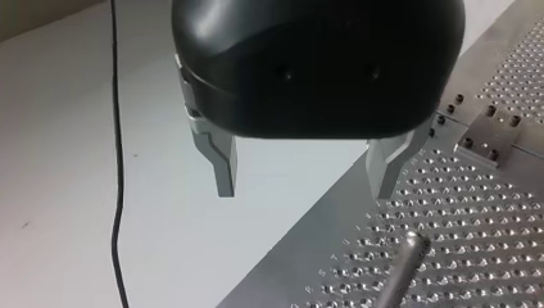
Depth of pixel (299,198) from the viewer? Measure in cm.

About 43.8 centimetres

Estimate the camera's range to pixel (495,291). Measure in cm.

About 33.4 centimetres

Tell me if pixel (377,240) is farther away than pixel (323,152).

No

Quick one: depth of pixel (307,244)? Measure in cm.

About 36.1 centimetres

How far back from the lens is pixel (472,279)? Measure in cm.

About 34.2 centimetres

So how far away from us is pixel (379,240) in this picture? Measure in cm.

About 36.6 centimetres

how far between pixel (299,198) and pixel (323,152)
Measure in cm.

About 8.0 centimetres

